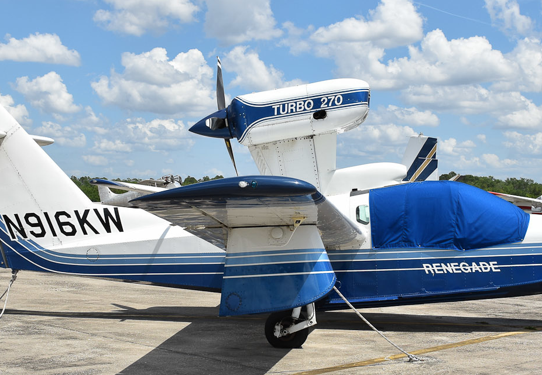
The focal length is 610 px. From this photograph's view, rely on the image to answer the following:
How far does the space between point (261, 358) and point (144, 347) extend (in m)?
1.80

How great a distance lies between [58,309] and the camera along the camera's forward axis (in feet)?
39.0

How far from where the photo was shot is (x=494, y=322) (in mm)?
10569

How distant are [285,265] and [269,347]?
205 cm

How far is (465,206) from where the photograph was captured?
9.30m

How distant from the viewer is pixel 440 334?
31.1 ft

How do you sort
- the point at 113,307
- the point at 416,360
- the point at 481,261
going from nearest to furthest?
the point at 416,360 → the point at 481,261 → the point at 113,307

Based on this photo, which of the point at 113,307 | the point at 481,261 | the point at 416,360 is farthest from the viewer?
the point at 113,307

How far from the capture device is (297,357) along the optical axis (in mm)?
8081

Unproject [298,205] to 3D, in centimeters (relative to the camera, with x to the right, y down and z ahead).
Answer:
(27, 18, 611)

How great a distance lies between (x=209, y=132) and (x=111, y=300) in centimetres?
570

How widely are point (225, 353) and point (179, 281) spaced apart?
2140mm

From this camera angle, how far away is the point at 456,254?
916 centimetres

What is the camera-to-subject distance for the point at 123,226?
1040 cm

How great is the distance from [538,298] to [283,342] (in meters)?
7.78

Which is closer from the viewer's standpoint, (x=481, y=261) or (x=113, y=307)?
(x=481, y=261)

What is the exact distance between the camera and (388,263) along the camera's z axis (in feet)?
30.4

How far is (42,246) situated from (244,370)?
192 inches

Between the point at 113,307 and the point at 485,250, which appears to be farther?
the point at 113,307

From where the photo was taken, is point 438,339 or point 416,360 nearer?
point 416,360

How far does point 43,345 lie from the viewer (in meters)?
8.66

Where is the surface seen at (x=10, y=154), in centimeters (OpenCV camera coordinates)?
(-441, -56, 1042)

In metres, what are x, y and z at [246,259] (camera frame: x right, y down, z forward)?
(-0.29, 0.85, 7.13)
